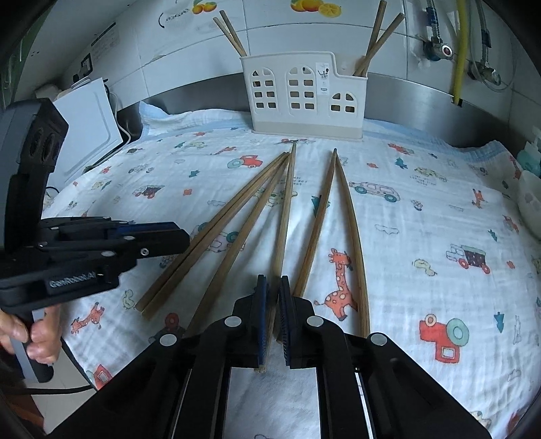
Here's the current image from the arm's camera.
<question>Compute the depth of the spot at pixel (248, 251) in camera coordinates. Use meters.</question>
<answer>0.157</answer>
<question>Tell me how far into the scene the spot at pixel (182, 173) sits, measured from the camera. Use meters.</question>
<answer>0.265</answer>
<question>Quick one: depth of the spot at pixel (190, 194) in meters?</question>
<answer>0.225</answer>
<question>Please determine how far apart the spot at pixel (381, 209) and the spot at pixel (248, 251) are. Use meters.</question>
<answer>0.128</answer>
